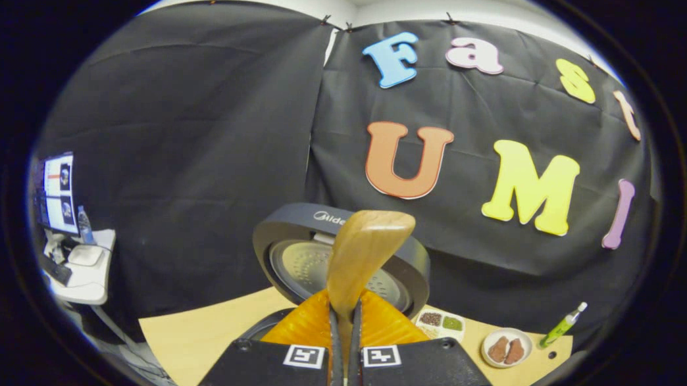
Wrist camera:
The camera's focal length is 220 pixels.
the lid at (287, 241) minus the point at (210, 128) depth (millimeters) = -645
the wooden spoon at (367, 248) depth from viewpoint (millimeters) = 91
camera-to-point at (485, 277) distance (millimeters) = 575
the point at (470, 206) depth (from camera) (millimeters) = 630
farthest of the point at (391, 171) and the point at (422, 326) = point at (391, 171)
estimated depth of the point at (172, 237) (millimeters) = 753
